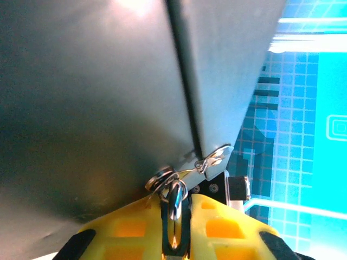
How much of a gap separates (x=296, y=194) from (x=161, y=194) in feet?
2.13

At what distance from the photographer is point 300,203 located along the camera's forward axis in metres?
0.59

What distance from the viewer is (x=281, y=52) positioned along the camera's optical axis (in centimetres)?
67.4

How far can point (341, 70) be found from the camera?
24.72 inches

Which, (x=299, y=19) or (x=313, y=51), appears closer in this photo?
(x=299, y=19)

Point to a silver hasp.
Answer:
(216,157)

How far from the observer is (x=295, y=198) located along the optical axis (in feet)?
1.97

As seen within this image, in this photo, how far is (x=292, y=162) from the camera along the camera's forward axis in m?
0.62

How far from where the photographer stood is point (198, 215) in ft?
0.23

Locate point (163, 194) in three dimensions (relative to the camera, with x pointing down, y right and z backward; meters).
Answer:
(0.026, -0.004, -0.084)

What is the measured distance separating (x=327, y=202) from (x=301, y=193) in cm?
6.8

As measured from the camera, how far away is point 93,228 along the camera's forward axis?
0.06 m

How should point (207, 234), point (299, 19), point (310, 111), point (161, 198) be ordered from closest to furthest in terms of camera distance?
point (207, 234)
point (161, 198)
point (299, 19)
point (310, 111)

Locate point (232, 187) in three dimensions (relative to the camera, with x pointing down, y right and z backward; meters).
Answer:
(0.056, 0.057, -0.202)

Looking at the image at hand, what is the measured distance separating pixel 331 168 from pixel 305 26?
41.5 cm

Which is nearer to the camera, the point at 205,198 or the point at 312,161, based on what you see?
the point at 205,198

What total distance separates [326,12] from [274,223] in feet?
1.93

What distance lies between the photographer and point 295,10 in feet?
1.82
